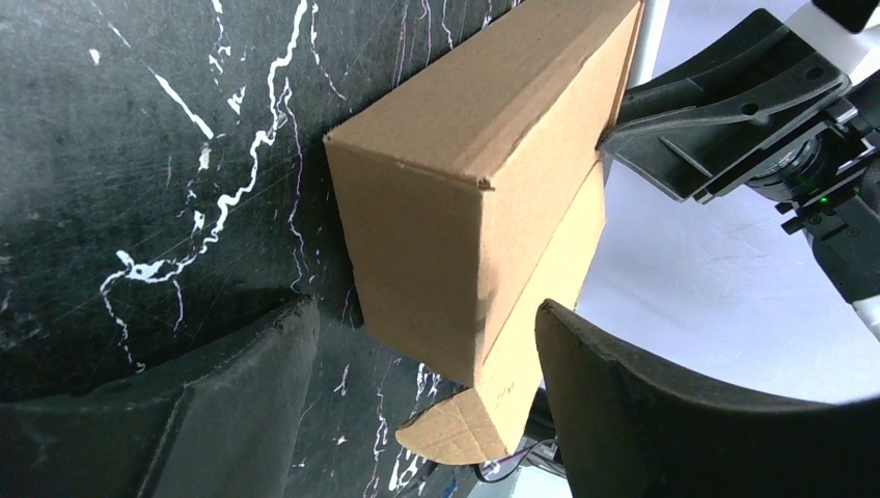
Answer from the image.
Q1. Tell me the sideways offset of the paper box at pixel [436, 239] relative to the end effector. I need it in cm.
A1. right: 0.4 centimeters

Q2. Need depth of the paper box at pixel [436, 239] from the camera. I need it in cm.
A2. 12.7 centimeters

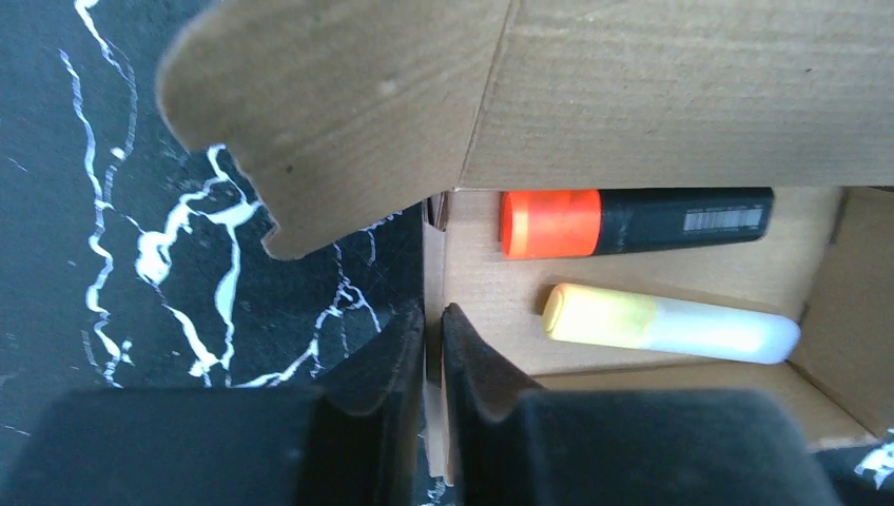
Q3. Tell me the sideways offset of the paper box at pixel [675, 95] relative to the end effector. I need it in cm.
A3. right: 4.9 centimeters

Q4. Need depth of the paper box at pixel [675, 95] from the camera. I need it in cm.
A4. 8.9 centimeters

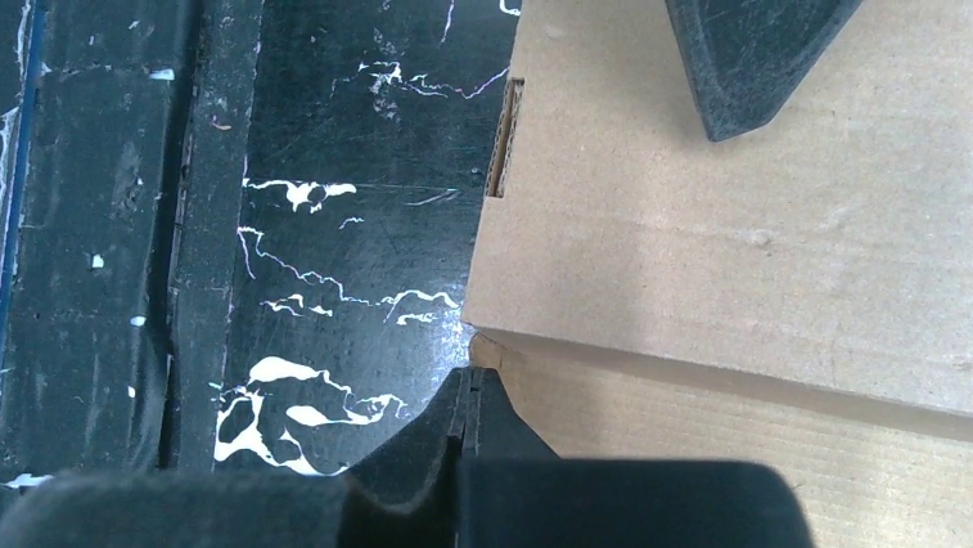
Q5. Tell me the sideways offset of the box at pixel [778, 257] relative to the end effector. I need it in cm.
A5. right: 6.7 centimeters

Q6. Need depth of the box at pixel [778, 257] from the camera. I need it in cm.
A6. 11.9 centimeters

